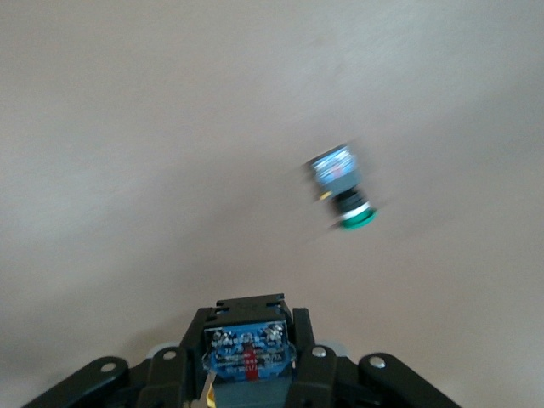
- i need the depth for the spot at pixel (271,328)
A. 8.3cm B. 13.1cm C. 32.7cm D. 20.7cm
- B
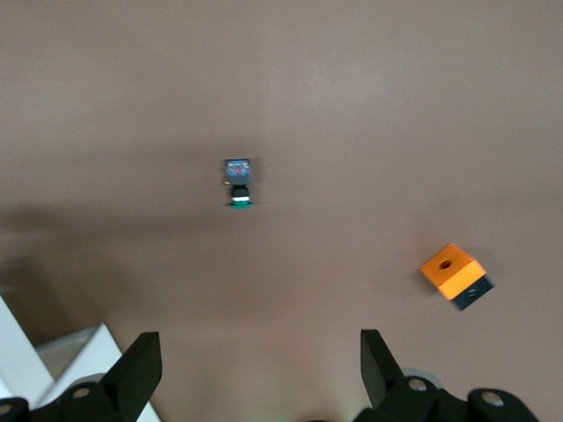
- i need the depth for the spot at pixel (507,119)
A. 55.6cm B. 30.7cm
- A
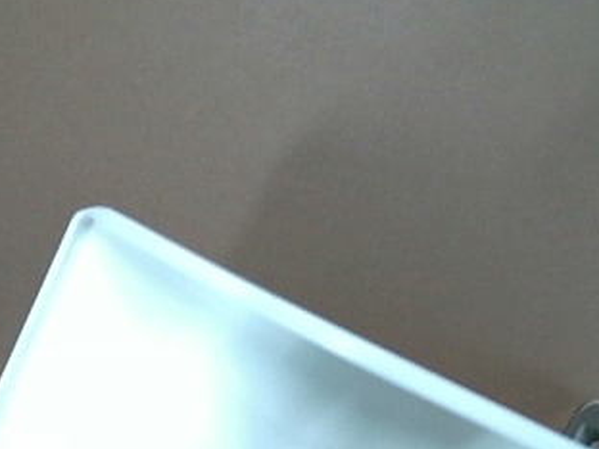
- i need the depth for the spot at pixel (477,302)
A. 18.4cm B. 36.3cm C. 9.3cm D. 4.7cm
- B
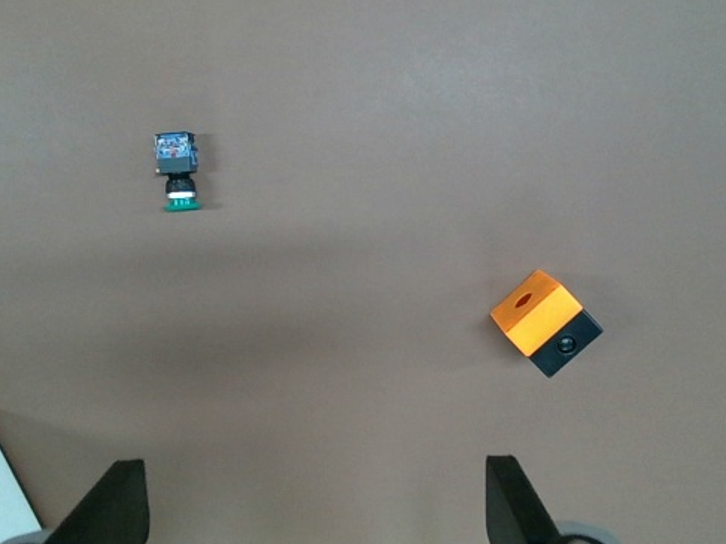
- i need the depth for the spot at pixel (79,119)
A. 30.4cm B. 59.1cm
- B
